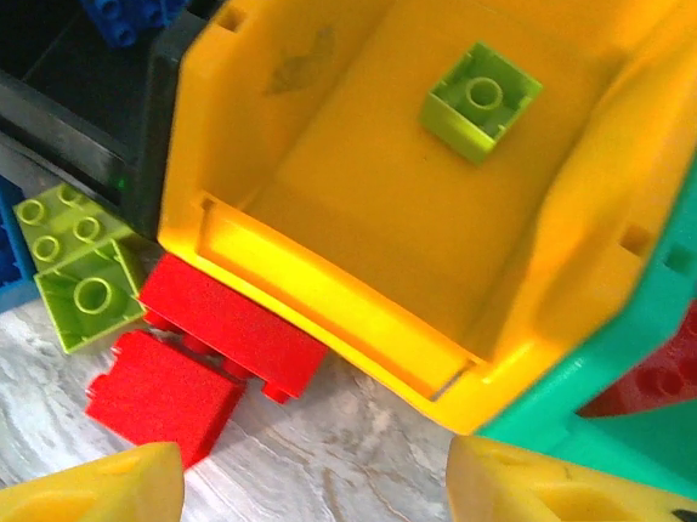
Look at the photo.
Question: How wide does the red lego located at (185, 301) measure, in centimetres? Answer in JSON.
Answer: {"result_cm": 2}

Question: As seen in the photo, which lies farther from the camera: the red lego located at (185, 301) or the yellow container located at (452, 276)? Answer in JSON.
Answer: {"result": "yellow container"}

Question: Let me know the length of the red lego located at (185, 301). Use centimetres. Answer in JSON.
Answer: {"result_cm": 6}

